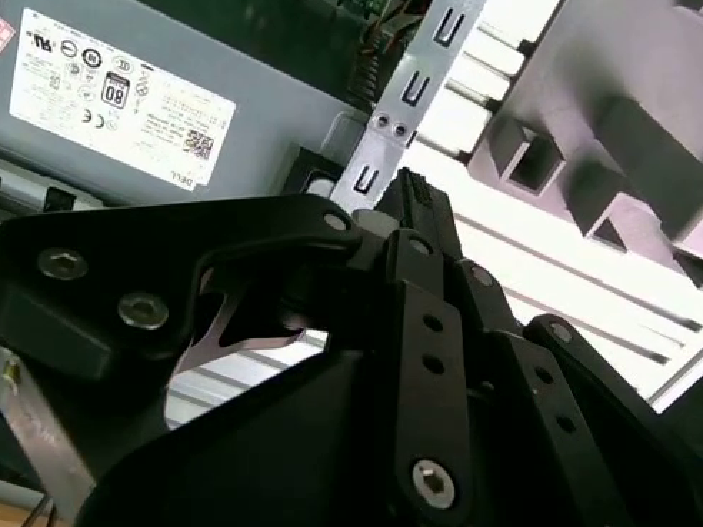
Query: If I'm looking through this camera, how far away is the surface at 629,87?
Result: 33.8 cm
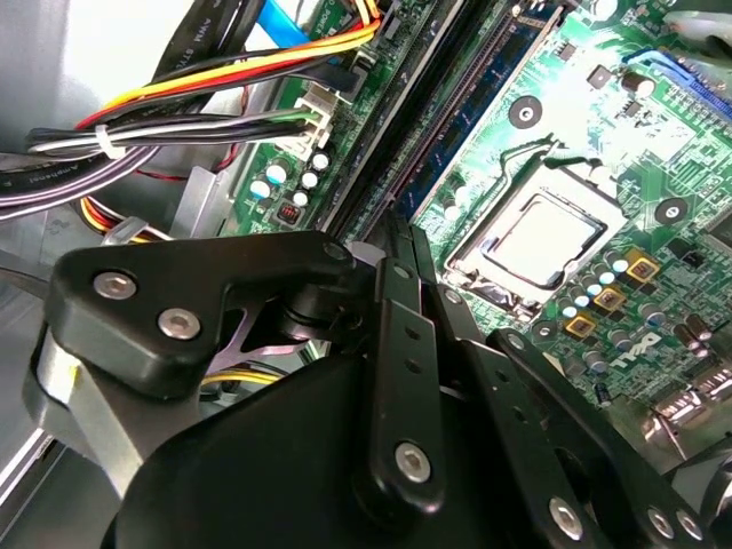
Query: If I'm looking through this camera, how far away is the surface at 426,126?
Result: 16.6 cm
